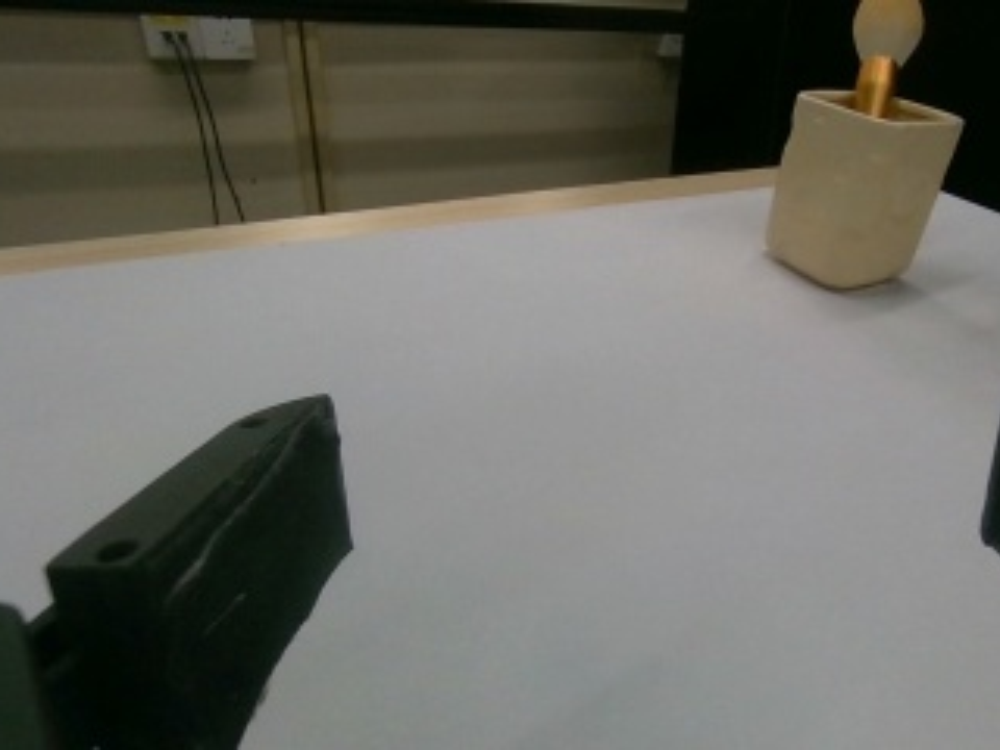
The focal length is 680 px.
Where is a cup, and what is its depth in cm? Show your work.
Position in the image: (860, 189)
Edge pixels: (834, 285), (877, 119)
Apparent size = √((877 − 834)² + (285 − 119)²) = 171 px
Actual size ≈ 10.2 cm
Distance = focal length × actual size / apparent size = 680 × 10.2 / 171 = 40.6 cm
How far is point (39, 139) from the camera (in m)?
1.136
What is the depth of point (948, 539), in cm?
26.0
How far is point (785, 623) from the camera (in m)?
0.219
